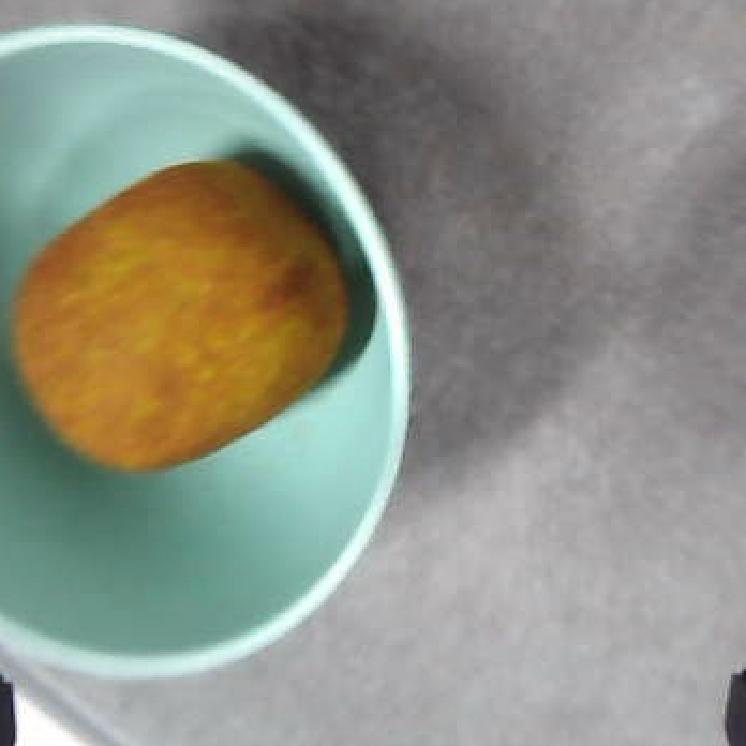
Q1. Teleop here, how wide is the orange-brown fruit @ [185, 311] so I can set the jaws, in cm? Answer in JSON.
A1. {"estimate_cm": 7}

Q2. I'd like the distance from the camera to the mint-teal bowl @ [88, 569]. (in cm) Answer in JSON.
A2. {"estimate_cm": 21}

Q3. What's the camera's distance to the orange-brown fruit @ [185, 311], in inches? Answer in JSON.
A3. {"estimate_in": 7}

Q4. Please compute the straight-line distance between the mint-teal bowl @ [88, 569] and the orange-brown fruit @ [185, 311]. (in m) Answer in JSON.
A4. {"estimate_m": 0.07}

